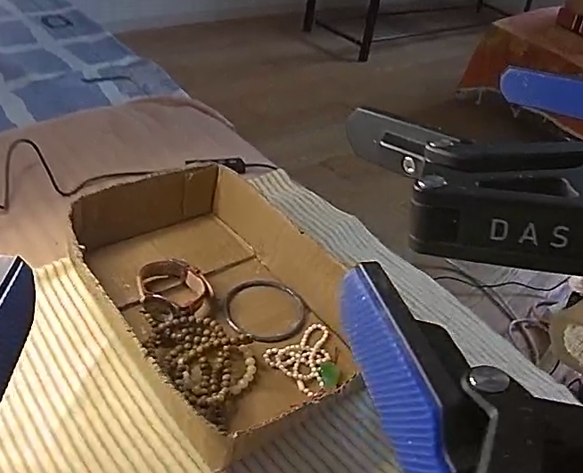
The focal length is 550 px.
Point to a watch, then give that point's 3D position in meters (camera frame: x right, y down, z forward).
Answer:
(173,282), at (-0.102, 0.042, 0.475)

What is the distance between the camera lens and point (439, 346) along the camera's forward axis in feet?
0.333

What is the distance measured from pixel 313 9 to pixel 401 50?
0.393 meters

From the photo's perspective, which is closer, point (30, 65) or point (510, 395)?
point (510, 395)

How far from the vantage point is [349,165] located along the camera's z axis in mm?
1345

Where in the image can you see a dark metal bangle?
[268,309]

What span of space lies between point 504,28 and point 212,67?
952 millimetres

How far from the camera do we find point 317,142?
1.406 m

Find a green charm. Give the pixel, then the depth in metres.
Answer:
(328, 375), 0.425 metres

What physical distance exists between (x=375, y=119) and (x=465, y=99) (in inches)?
68.13

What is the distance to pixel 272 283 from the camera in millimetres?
500

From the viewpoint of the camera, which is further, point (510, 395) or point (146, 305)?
point (146, 305)

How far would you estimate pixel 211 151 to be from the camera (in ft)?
2.210

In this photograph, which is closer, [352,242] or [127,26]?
[352,242]

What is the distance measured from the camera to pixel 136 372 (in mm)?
404

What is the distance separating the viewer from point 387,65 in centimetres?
193.1

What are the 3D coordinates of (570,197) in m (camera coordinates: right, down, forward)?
(0.070, -0.006, 0.124)

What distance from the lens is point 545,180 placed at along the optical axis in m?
0.133

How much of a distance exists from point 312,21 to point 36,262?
1.850m

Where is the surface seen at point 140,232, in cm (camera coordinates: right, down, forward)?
(-14.4, -0.2, 51.6)

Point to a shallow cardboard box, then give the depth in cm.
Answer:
[244,434], 31.9 cm
